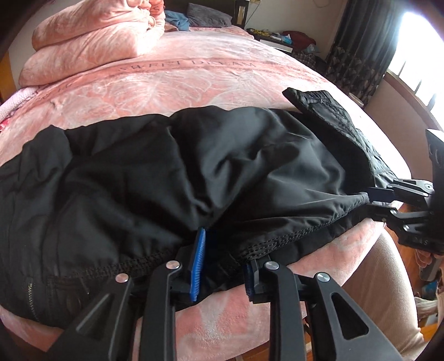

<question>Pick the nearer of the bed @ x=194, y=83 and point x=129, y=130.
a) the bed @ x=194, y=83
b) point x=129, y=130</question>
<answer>b)</answer>
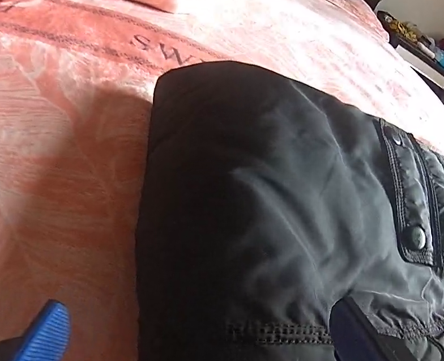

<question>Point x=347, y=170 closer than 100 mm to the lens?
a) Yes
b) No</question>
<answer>b)</answer>
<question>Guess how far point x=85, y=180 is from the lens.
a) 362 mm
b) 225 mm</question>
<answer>b)</answer>
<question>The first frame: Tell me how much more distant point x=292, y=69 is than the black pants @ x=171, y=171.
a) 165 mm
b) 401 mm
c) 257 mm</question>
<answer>b)</answer>
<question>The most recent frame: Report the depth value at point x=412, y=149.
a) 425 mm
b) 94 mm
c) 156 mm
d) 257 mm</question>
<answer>d)</answer>
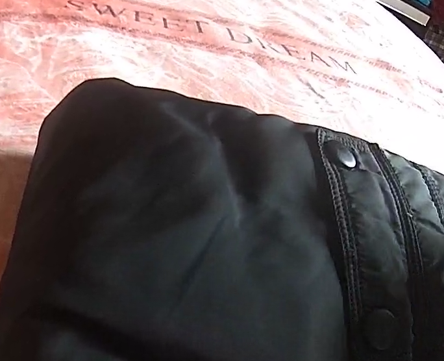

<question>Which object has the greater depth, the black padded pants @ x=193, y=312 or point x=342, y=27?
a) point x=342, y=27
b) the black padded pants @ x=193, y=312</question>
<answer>a)</answer>
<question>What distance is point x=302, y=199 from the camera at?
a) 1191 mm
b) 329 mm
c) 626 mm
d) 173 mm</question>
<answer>d)</answer>
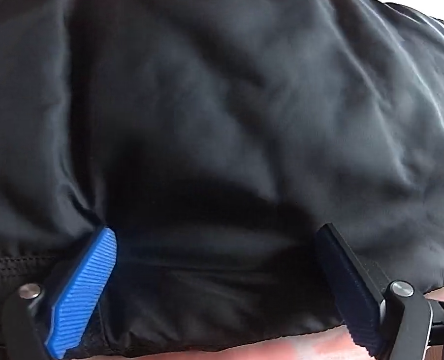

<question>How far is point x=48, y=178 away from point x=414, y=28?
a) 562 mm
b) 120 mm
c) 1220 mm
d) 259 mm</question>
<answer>d)</answer>
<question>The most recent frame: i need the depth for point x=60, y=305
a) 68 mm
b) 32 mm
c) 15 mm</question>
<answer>a)</answer>
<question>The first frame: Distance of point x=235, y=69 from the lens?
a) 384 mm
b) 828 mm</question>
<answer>a)</answer>
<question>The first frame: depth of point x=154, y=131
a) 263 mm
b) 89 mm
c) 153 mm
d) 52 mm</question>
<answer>c)</answer>
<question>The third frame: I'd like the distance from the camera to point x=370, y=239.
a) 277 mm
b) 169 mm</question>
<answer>b)</answer>
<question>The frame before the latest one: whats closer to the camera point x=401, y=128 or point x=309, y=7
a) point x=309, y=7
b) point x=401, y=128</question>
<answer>b)</answer>
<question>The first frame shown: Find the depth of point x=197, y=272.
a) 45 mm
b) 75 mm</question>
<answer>b)</answer>
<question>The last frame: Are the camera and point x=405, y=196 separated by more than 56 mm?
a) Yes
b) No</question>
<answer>a)</answer>
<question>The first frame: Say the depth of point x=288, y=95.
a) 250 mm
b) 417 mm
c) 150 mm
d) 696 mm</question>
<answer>a)</answer>
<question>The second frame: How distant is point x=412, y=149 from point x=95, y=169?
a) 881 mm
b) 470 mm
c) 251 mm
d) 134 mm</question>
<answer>c)</answer>
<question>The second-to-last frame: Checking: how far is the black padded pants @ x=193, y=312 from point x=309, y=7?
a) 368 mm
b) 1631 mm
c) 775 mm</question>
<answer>c)</answer>
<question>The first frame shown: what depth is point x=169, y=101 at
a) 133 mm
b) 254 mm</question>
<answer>b)</answer>
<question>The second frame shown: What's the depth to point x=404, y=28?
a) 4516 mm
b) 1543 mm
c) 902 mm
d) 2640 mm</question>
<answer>b)</answer>
